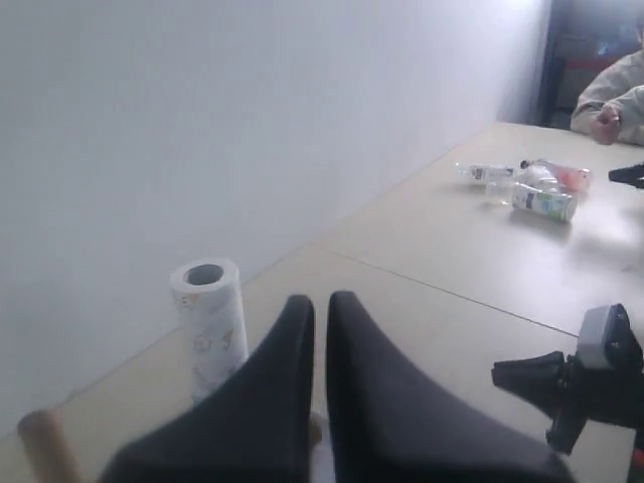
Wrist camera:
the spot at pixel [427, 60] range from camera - 53 inches
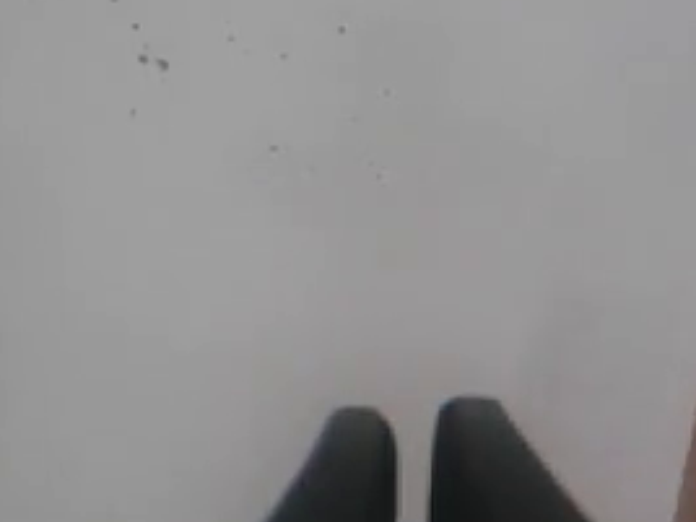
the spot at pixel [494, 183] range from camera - 27 inches
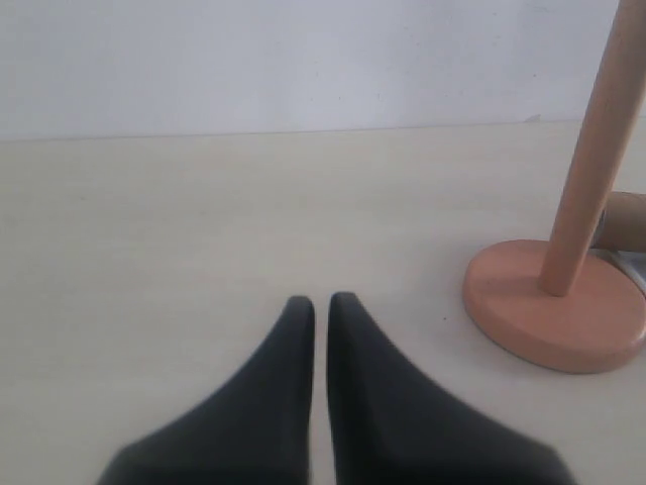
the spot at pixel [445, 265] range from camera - 17 inches
